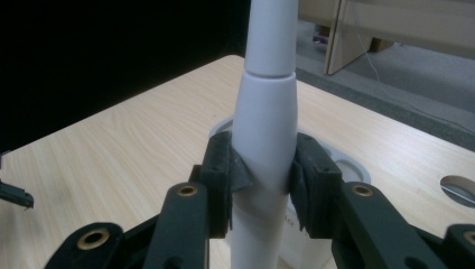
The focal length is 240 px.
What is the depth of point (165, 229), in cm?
5.5
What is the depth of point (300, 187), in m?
0.083
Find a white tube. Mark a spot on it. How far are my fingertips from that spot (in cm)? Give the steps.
Where the fingertips would meet: at (256, 148), depth ≈ 11.2 cm
White tube: at (264, 124), depth ≈ 8.0 cm
Ahead = object depth - fingertip depth = 8.0 - 11.2 = -3.2 cm
Right of the fingertips ≈ 0.0 cm
Down from the fingertips ≈ -1.0 cm
Distance = sqrt(ahead^2 + right^2 + down^2) = sqrt((-3.2)^2 + 0.0^2 + (-1.0)^2) = 3.4 cm
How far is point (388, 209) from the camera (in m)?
0.062
